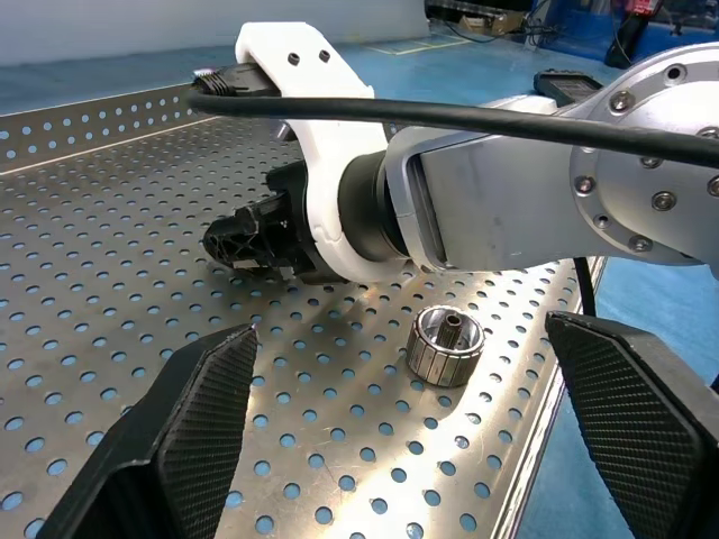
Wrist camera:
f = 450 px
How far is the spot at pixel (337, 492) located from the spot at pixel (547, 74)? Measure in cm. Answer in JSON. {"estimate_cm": 73}
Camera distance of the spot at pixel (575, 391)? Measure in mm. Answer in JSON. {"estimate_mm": 94}
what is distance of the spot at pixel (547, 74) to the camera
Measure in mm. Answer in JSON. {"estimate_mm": 699}
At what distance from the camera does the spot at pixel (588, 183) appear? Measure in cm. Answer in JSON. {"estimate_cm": 12}
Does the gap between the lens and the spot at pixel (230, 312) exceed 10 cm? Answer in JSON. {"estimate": true}
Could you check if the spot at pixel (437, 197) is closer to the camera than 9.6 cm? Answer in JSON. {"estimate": false}
